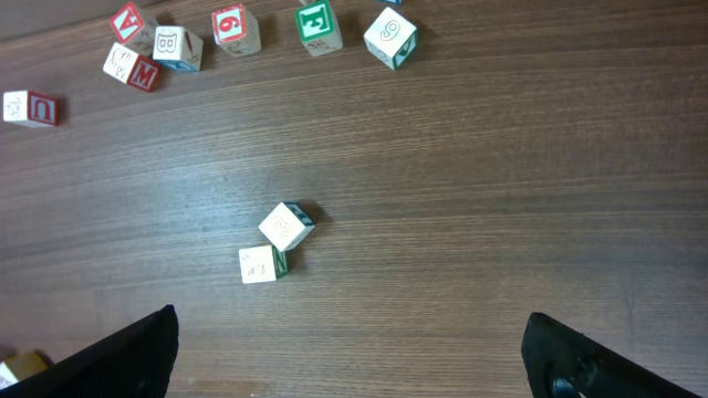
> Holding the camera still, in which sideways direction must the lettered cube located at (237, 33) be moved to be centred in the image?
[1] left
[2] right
2
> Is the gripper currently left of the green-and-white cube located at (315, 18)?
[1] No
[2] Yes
1
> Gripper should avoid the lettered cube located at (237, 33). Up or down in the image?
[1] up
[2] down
2
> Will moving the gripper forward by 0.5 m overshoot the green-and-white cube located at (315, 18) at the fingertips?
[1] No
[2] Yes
2
